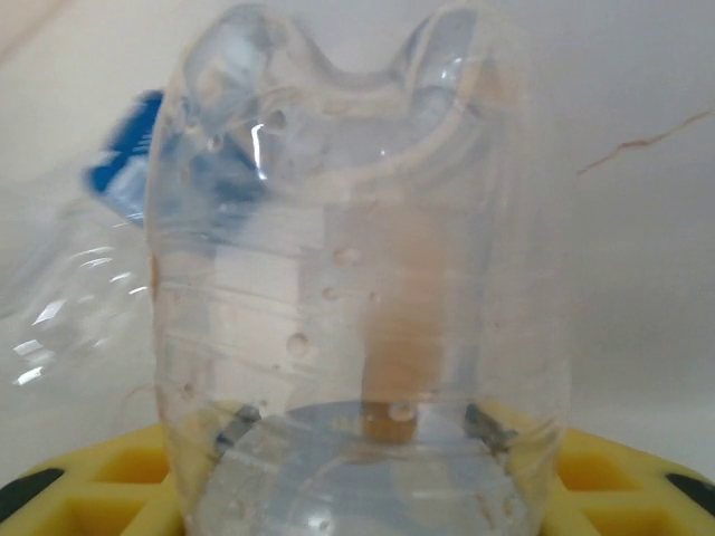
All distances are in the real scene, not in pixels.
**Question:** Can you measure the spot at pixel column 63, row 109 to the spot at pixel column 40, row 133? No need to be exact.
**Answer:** 3 cm

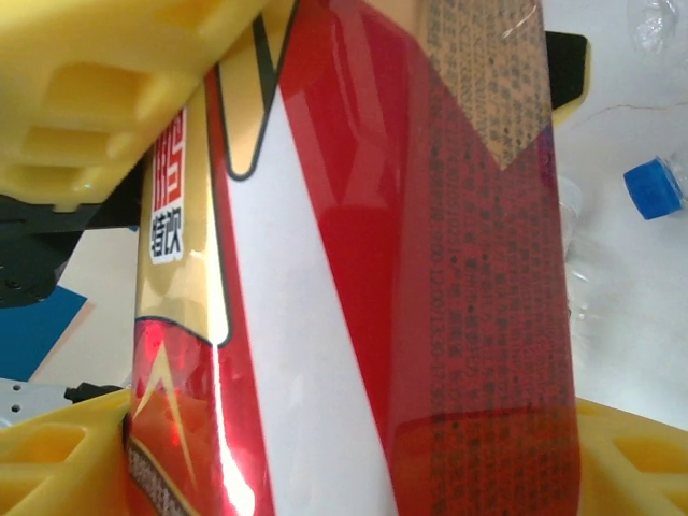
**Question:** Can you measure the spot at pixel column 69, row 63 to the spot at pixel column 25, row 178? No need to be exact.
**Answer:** 3 cm

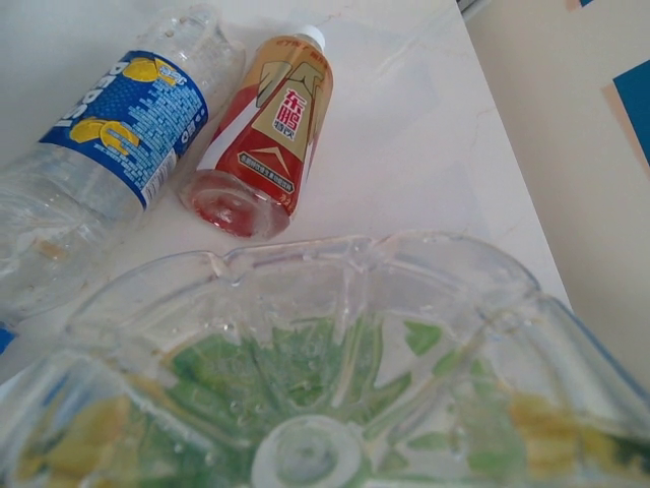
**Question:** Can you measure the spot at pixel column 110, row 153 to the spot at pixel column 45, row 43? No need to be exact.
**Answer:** 12 cm

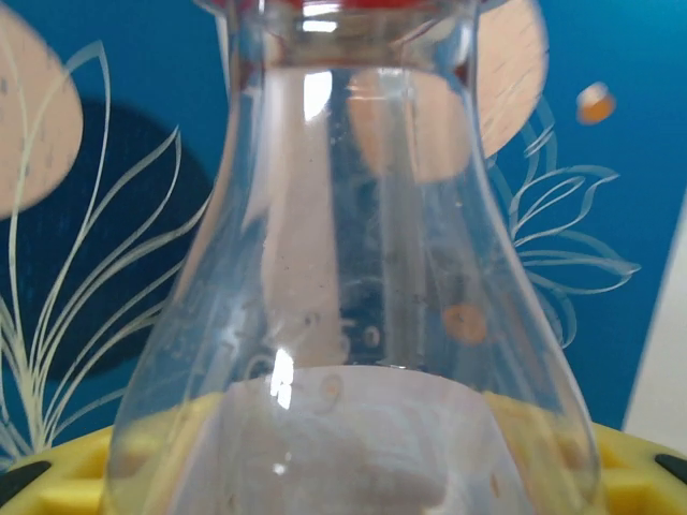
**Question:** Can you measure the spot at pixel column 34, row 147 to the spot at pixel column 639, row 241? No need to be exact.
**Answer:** 48 cm

